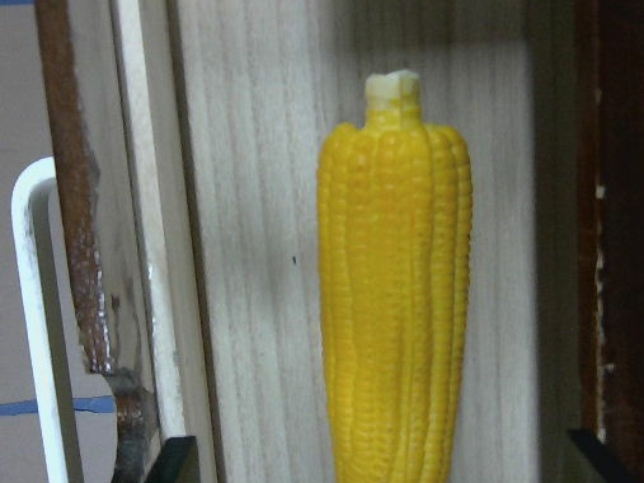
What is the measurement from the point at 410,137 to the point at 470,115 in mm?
62

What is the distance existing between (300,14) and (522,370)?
0.175 meters

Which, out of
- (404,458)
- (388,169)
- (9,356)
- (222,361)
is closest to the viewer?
(388,169)

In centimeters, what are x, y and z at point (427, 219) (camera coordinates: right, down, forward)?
(3.4, -0.7, 19.1)

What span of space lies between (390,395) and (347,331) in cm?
2.7

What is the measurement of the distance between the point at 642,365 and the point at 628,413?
17 millimetres

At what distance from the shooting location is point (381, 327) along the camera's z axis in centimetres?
20.0

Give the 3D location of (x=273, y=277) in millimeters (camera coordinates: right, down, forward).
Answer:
(-20, 15, 251)

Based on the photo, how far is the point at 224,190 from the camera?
0.244 meters

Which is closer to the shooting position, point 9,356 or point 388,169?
point 388,169

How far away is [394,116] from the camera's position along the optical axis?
0.621ft

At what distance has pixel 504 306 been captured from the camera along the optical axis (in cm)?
25.1

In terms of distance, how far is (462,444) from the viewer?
0.262 metres

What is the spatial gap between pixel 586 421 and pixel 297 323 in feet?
0.382

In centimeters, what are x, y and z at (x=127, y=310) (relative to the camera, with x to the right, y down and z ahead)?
(-6.9, 2.5, 21.4)

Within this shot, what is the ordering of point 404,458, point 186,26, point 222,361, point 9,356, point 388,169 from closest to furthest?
point 388,169 → point 404,458 → point 186,26 → point 222,361 → point 9,356

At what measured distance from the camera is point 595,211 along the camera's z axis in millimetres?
191

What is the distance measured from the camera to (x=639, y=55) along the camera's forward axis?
18.2cm

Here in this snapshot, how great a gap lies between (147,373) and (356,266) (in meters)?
0.088

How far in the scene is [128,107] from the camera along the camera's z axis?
21.1cm

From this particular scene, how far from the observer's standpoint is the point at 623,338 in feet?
0.641

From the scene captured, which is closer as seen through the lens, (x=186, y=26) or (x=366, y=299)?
(x=366, y=299)
